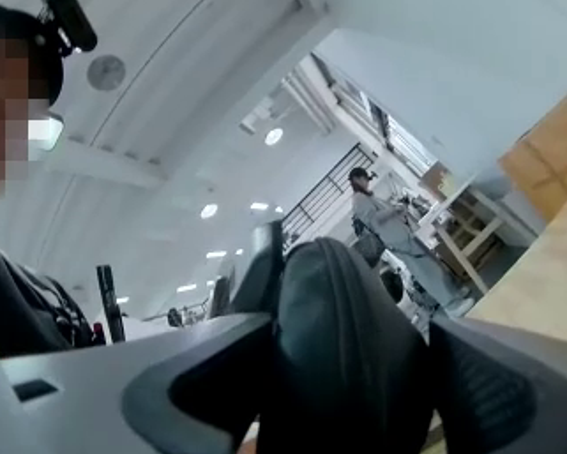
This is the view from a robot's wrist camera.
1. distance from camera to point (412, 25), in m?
1.02m
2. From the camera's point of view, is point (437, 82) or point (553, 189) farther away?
point (437, 82)
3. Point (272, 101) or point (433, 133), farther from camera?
point (272, 101)
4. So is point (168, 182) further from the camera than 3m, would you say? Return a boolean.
false
